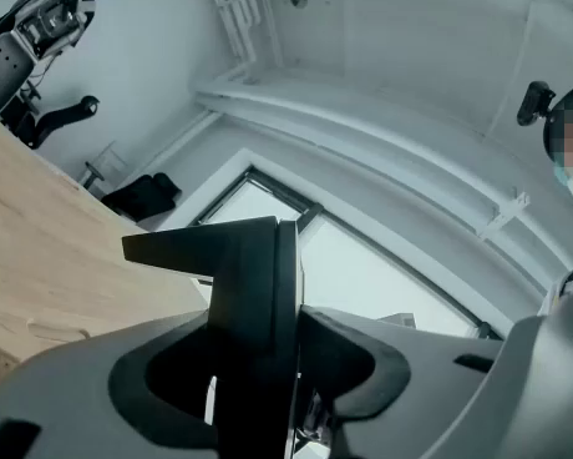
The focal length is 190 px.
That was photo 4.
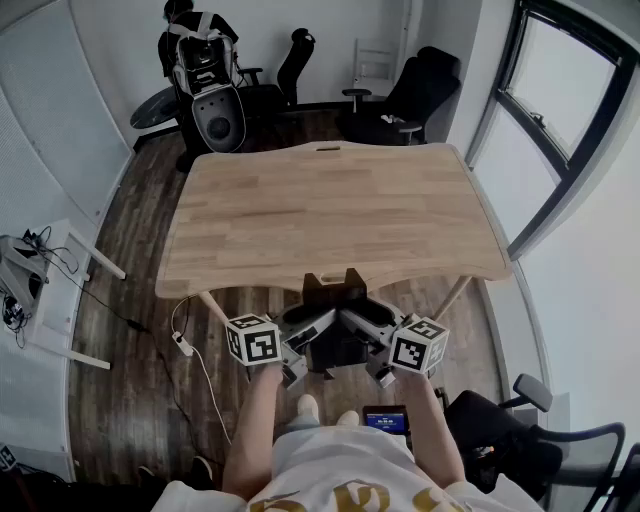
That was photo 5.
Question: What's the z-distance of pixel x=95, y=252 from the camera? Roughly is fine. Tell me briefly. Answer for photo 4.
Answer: Approximately 0.4 metres.

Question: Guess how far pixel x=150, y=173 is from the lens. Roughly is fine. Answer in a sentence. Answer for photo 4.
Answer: Pixel x=150, y=173 sits about 1.8 metres away.

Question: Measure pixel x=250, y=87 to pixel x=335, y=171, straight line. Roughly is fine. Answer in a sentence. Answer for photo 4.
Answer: I'd say 1.1 metres.

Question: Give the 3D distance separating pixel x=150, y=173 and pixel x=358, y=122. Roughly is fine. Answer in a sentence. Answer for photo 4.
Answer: The distance is about 2.1 metres.

